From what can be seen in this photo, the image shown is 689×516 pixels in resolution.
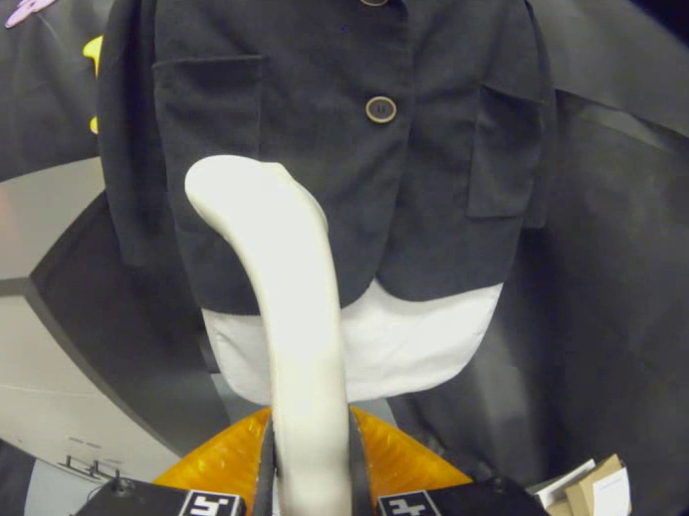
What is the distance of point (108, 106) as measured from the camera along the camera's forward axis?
0.191 metres

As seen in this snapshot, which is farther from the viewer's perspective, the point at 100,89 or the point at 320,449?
the point at 100,89

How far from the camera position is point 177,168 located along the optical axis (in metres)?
0.208

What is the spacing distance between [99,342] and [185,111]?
239 millimetres

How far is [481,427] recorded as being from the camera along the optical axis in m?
0.741

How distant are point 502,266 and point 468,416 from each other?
0.694m

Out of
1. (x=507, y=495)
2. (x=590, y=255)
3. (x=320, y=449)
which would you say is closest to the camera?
(x=507, y=495)

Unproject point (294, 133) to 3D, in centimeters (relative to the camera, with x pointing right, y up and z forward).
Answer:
(-3.4, 10.3, 21.2)

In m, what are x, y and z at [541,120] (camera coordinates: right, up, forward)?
(0.207, 0.169, 0.256)

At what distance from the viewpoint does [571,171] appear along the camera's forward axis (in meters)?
0.449

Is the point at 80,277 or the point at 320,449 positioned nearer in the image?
the point at 320,449

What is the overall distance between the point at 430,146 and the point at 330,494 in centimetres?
26.7

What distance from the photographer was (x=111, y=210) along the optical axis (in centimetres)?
24.3

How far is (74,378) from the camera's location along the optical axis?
7.65 inches

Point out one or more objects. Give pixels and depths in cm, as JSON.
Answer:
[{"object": "white mannequin torso", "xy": [409, 344], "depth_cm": 34.3}]

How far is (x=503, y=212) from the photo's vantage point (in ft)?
0.955

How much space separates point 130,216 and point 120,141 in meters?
0.083

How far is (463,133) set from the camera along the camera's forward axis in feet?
0.796
